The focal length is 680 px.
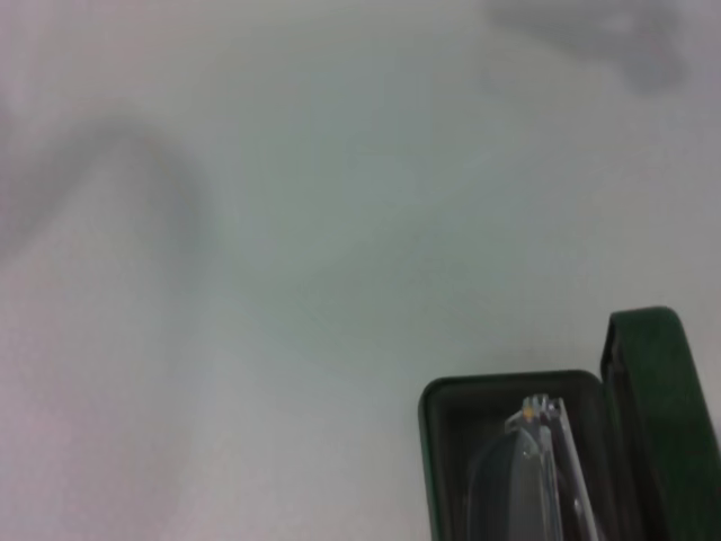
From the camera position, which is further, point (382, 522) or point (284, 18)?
point (284, 18)

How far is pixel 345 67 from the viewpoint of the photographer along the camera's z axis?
0.297 metres

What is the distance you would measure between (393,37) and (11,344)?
199mm

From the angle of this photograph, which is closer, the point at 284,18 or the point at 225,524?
the point at 225,524

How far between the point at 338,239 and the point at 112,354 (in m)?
0.091

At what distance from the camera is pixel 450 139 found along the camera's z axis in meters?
0.285

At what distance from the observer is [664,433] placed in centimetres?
16.3

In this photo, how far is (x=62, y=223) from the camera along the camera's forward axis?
0.843 ft

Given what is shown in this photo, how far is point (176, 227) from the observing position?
0.260 m

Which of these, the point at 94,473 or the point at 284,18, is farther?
the point at 284,18

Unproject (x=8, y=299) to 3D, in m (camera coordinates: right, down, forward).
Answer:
(-0.127, 0.010, 0.244)

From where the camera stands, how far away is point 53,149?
270 mm

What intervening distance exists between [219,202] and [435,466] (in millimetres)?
128

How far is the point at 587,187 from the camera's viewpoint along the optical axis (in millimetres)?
280

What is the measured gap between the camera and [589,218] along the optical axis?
0.899 ft

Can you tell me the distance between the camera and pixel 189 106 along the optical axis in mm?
282

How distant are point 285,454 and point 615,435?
104 mm

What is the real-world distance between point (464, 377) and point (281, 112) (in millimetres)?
134

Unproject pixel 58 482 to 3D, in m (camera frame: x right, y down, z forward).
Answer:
(-0.099, 0.067, 0.220)

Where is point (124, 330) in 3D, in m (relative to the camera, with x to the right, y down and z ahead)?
(-0.086, 0.021, 0.242)

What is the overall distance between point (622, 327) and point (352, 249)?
114mm
